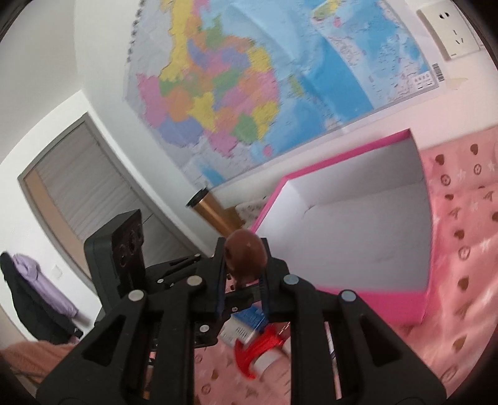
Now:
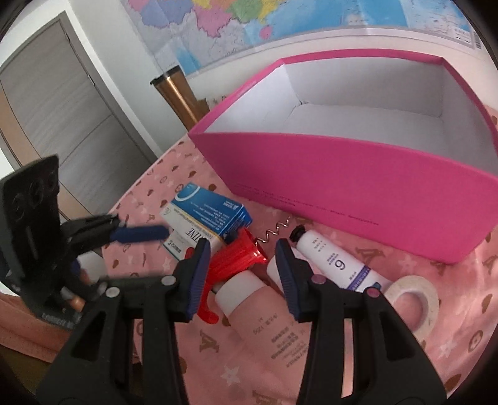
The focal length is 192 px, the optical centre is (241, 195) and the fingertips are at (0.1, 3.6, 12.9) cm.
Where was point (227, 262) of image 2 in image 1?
[260, 344]
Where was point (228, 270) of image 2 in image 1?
[261, 349]
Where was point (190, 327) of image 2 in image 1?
[239, 384]
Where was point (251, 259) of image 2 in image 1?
[274, 341]
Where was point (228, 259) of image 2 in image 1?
[261, 343]
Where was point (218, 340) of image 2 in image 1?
[257, 390]
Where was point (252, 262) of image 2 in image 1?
[275, 343]
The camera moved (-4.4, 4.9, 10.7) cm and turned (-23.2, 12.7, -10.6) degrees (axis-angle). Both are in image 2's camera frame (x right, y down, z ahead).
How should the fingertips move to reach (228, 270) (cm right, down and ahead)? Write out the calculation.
Match in image 1: (261, 349)
Lens distortion: large, but it has little effect on this depth
Corrected for the turn = (261, 349) rotated by (23.2, -12.7, 10.6) degrees = (201, 247)
Disparity in x = 201 - 228 = -27 px
Pixels from centre = 201 - 241 = -40 px
Depth = (focal length * move right - pixels from centre * move ahead) / disparity = (192 * (-4.4) - (-40) * 10.7) / (-27) = (-844.8 - (-428)) / (-27) = -416.8 / (-27) = 15.4 cm
Right of the camera: about -1.1 cm
Down from the camera: about 6.3 cm
Offset = (right, down, depth) - fingertips = (-1.1, 6.3, 15.4) - (0.1, 3.6, 12.9) = (-1.2, 2.7, 2.5) cm
If I closed now, would that point be between the fingertips? no
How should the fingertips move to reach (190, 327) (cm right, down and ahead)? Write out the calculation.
Match in image 1: (239, 384)
Lens distortion: too large to triangulate
Depth by eye: about 15.3 cm
Right of the camera: about -5.2 cm
Down from the camera: about 13.2 cm
Offset = (right, down, depth) - fingertips = (-5.2, 13.2, 15.3) - (0.1, 3.6, 12.9) = (-5.3, 9.6, 2.4) cm
If I closed now, would that point be between the fingertips? no
